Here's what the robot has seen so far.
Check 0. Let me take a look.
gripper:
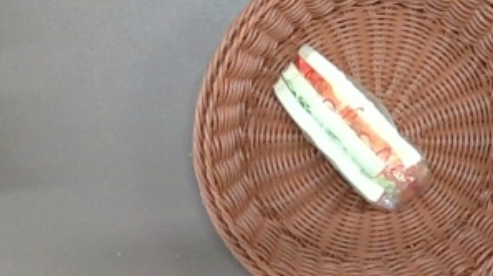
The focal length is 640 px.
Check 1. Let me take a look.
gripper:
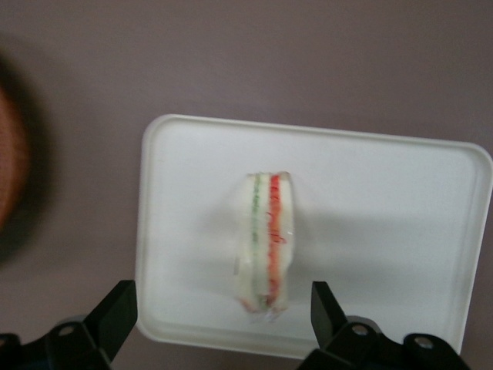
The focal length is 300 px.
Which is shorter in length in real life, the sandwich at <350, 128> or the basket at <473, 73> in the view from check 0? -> The sandwich.
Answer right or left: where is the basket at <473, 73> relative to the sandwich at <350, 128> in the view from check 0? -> Right.
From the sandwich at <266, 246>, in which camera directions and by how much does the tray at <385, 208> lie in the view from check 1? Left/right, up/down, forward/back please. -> 135 mm right; 33 mm up; 44 mm forward.
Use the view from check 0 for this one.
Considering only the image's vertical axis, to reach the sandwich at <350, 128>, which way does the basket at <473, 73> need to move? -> Down.
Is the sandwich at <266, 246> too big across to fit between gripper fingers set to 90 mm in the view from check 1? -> Nope.
